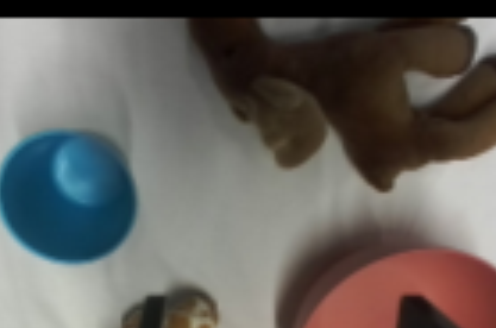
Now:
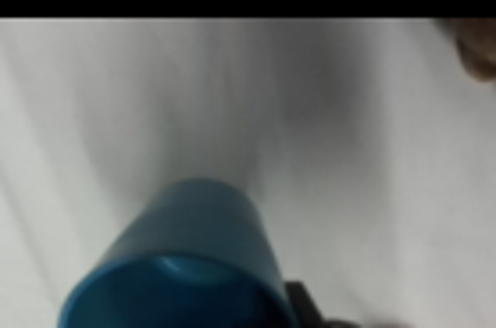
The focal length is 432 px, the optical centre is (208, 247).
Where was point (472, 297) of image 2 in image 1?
[243, 269]
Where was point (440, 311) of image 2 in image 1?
[223, 278]
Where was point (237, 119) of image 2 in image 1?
[86, 120]
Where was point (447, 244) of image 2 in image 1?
[226, 229]
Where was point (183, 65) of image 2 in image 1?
[49, 77]
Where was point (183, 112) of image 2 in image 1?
[47, 109]
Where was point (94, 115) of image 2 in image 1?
out of view
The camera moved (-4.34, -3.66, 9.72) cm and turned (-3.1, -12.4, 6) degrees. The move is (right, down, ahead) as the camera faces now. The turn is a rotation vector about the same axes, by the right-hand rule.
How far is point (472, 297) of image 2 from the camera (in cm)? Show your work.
Same point in image 1: (243, 269)
Lens distortion: small
Corrected for the turn = (243, 269) rotated by (3.1, 12.4, -6) degrees = (341, 237)
Parallax in x = 341 - 472 = -131 px
Pixels from centre = 341 - 208 = 133 px
Depth = (focal length * move right - pixels from centre * move ahead) / parallax = (432 * (-4.34) - 133 * 9.72) / (-131) = (-1874.88 - 1292.76) / (-131) = -3167.64 / (-131) = 24.2 cm
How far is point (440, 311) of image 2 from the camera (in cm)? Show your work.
Same point in image 1: (223, 278)
Lens distortion: small
Corrected for the turn = (223, 278) rotated by (3.1, 12.4, -6) degrees = (321, 248)
Parallax in x = 321 - 440 = -119 px
Pixels from centre = 321 - 208 = 113 px
Depth = (focal length * move right - pixels from centre * move ahead) / parallax = (432 * (-4.34) - 113 * 9.72) / (-119) = (-1874.88 - 1098.36) / (-119) = -2973.24 / (-119) = 25.0 cm
